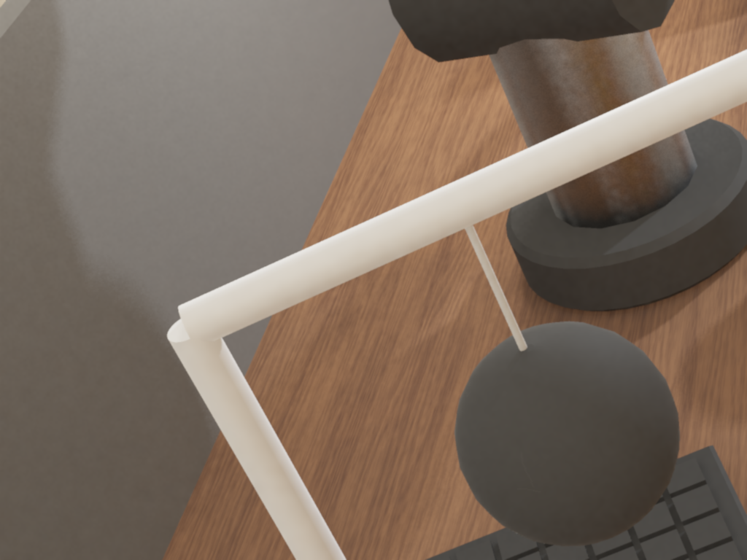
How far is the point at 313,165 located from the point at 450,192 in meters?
0.706

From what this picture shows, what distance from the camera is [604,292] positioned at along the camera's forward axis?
2.867 feet

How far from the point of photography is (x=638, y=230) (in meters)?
0.870

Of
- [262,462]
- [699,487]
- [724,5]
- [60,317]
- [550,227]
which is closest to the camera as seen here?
[262,462]

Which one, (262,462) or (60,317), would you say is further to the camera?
(60,317)

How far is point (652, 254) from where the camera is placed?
0.856 meters

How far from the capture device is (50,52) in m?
0.858

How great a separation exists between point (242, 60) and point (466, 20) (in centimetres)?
25.1

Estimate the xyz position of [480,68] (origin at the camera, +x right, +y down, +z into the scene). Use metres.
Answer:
(0.072, -0.143, 1.174)

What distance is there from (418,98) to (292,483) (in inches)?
30.06

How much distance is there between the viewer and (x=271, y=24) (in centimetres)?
108.7

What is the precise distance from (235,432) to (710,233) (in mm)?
487

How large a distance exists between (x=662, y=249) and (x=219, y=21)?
0.319 meters

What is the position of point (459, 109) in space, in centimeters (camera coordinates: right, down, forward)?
(5.7, -11.2, 113.7)

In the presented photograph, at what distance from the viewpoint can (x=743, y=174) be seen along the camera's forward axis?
0.877 meters

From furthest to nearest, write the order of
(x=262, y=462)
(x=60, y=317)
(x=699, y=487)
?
(x=60, y=317) → (x=699, y=487) → (x=262, y=462)

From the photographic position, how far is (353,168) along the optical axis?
112.9 cm

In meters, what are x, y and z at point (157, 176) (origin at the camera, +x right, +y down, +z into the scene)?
(-0.115, -0.056, 0.929)

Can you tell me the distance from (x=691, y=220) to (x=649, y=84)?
70mm

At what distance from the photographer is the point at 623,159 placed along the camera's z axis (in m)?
0.860

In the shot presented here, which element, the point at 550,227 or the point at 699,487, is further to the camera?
the point at 550,227

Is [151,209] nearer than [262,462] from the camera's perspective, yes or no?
No

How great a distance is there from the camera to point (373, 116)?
1.180 m
